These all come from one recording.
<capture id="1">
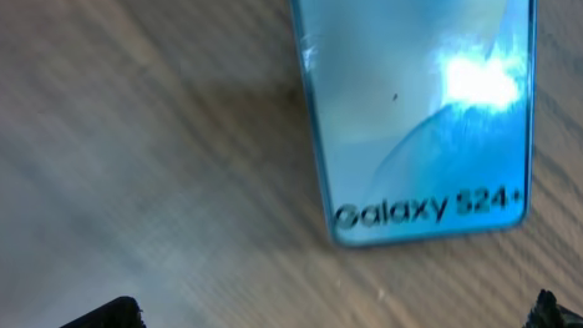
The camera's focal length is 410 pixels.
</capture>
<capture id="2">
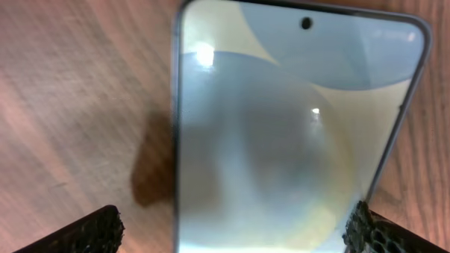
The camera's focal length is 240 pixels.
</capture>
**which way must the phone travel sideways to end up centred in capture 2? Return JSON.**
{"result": "left"}

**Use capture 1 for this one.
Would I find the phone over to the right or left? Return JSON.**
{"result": "right"}

